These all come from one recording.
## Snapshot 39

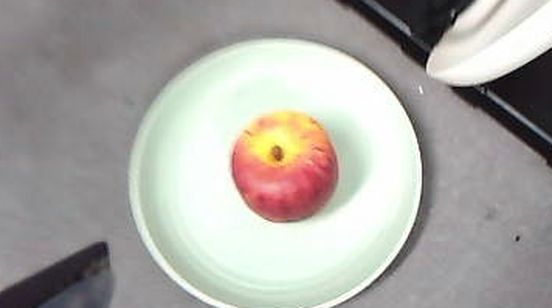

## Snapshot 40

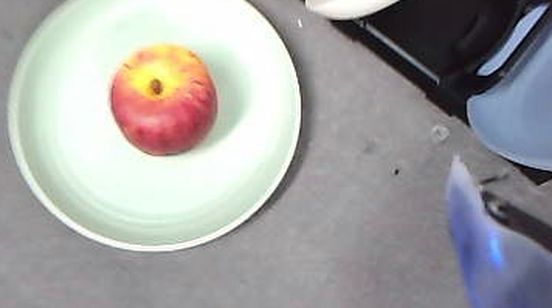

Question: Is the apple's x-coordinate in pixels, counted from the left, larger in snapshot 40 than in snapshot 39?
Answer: No.

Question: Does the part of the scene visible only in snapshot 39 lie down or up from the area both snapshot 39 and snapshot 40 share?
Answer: Up.

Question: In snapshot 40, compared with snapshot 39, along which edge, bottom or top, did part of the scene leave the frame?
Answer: Top.

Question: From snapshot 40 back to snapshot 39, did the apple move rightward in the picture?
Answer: Yes.

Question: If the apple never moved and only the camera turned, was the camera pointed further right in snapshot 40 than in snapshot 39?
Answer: Yes.

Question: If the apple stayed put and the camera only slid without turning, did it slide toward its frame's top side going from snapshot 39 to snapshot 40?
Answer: No.

